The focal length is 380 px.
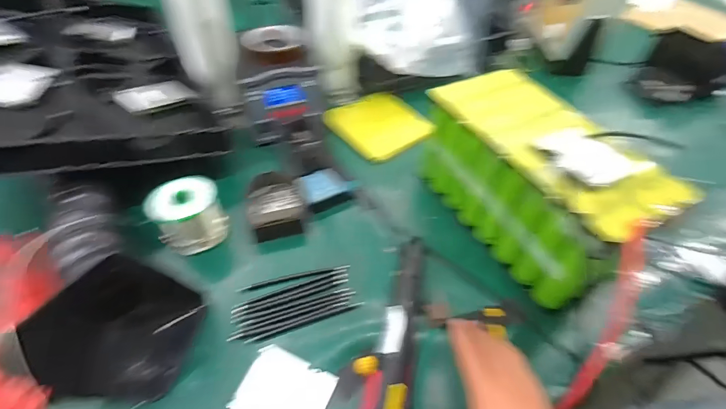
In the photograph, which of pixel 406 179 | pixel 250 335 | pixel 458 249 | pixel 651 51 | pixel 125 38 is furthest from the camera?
pixel 651 51

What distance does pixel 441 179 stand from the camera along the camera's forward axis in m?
0.537

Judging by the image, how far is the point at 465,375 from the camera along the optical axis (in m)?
0.354

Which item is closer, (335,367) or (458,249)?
(335,367)

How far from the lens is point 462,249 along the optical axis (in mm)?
498

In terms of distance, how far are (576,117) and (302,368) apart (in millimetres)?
417

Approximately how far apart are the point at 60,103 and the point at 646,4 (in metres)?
1.345

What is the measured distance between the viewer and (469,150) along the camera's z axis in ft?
1.540

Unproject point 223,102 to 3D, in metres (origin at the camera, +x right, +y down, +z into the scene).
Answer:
(-0.227, -0.165, 0.621)

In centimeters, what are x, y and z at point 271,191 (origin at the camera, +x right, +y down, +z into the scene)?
(-13.1, -1.9, 54.7)

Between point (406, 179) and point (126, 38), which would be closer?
point (406, 179)

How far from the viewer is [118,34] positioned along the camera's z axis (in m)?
0.708

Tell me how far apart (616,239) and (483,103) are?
0.721 feet

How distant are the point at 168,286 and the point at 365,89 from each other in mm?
495

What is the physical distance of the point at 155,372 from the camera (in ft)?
1.292

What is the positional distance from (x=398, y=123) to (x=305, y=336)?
42.2cm

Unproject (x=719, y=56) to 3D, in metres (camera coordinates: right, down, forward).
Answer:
(0.792, -0.329, 0.851)

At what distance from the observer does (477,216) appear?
1.649 feet

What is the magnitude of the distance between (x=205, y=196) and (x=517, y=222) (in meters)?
0.370

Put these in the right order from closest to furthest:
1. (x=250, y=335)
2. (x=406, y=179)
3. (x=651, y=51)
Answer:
(x=250, y=335) < (x=406, y=179) < (x=651, y=51)

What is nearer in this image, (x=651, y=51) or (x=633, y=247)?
(x=633, y=247)

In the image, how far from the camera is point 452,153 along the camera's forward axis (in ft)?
1.640

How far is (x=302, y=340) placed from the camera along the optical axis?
41.5cm
